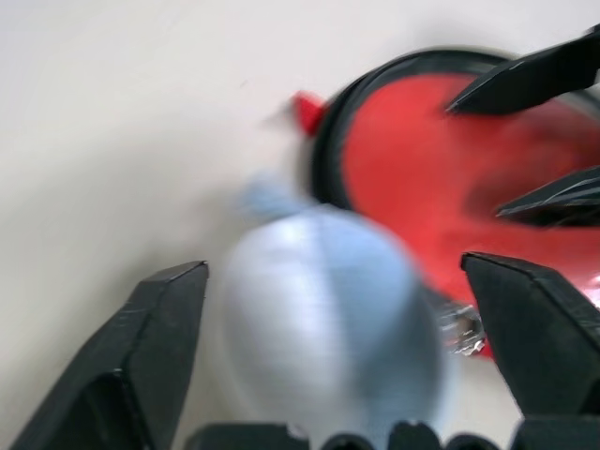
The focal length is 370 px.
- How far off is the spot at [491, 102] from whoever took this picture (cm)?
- About 18.8 cm
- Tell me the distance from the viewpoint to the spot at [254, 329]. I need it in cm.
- About 9.8 cm
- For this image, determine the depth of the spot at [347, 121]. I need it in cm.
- About 19.4 cm
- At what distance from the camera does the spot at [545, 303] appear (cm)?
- About 7.1 cm
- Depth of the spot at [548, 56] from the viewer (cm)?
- About 17.8 cm
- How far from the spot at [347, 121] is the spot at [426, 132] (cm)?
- About 4.4 cm
